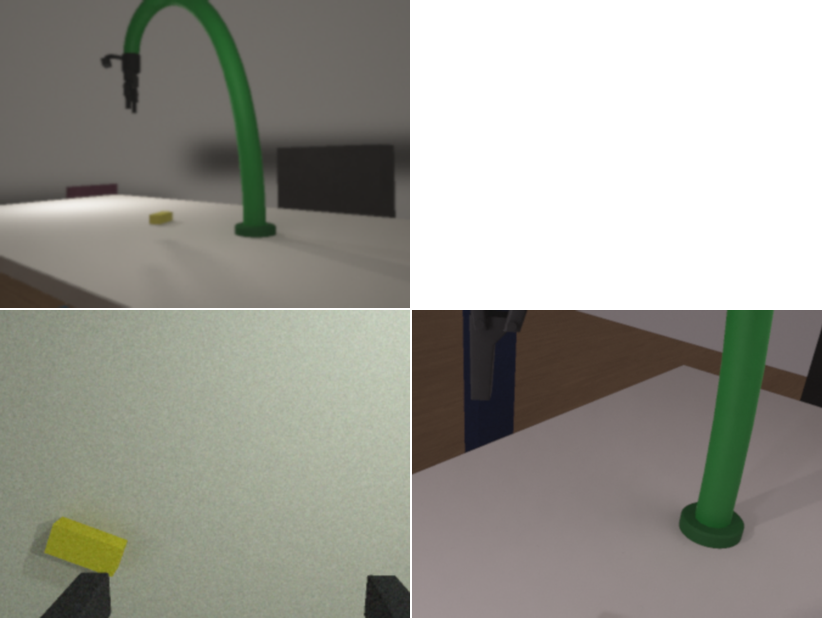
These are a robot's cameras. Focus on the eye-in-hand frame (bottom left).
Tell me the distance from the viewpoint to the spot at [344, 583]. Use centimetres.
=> 47.5 cm
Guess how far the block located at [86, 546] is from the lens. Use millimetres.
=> 465 mm
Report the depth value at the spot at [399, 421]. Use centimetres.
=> 43.6 cm
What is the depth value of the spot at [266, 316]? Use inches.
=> 16.9 in
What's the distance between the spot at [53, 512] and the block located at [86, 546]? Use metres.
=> 0.053 m
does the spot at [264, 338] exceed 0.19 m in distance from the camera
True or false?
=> True
